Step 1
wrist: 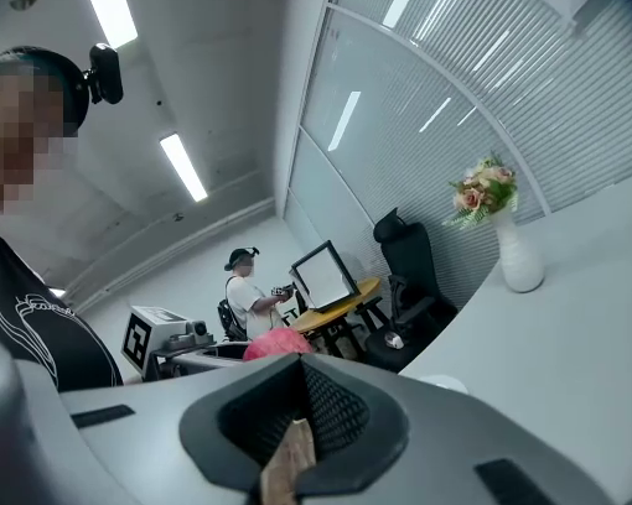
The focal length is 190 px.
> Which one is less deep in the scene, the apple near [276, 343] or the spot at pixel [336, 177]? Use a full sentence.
Of the apple near [276, 343] and the spot at pixel [336, 177], the shallower in depth is the apple near [276, 343].
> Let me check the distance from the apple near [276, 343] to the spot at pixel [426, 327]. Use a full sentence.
The vector from the apple near [276, 343] to the spot at pixel [426, 327] has a length of 1.0 metres.
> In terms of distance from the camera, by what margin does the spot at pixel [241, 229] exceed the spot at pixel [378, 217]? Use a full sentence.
The depth of the spot at pixel [241, 229] exceeds that of the spot at pixel [378, 217] by 2.4 metres.
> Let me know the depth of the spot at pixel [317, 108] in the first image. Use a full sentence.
In camera coordinates, the spot at pixel [317, 108] in the first image has a depth of 1.4 metres.
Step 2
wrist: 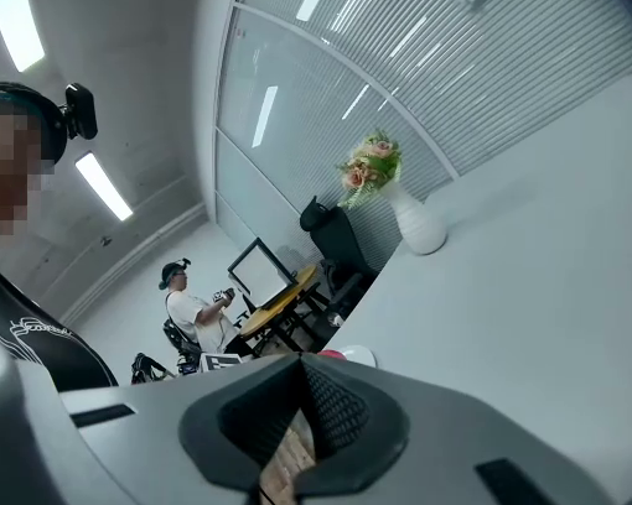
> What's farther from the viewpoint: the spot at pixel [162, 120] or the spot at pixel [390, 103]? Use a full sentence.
For the spot at pixel [162, 120] versus the spot at pixel [390, 103], the deeper object is the spot at pixel [162, 120].
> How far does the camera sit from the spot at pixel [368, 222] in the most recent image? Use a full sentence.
The spot at pixel [368, 222] in the most recent image has a depth from the camera of 1.2 metres.
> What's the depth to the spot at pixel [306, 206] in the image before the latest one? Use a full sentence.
The estimated depth of the spot at pixel [306, 206] in the image before the latest one from the camera is 2.6 metres.
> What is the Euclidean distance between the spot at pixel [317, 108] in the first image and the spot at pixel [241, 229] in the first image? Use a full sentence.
The direct distance between the spot at pixel [317, 108] in the first image and the spot at pixel [241, 229] in the first image works out to 3.0 metres.
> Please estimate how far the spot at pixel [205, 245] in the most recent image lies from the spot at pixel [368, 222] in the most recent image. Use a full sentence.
The distance from the spot at pixel [205, 245] in the most recent image to the spot at pixel [368, 222] in the most recent image is 3.4 metres.
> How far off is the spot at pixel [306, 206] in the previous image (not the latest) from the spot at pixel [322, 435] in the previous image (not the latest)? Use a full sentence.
A string stretched from the spot at pixel [322, 435] in the previous image (not the latest) to the spot at pixel [306, 206] in the previous image (not the latest) would measure 2.7 metres.
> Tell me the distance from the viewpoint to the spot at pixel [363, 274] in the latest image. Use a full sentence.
As far as I can tell, the spot at pixel [363, 274] in the latest image is 1.2 metres from the camera.
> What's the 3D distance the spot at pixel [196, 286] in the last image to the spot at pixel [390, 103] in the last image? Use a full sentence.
Going straight from the spot at pixel [196, 286] in the last image to the spot at pixel [390, 103] in the last image covers 3.8 metres.
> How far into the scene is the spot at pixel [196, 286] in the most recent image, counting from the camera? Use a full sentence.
From the lens, the spot at pixel [196, 286] in the most recent image is about 3.1 metres away.
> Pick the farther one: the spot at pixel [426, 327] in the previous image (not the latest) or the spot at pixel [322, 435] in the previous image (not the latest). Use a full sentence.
Measured from the camera, the farther of the spot at pixel [426, 327] in the previous image (not the latest) and the spot at pixel [322, 435] in the previous image (not the latest) is the spot at pixel [426, 327] in the previous image (not the latest).
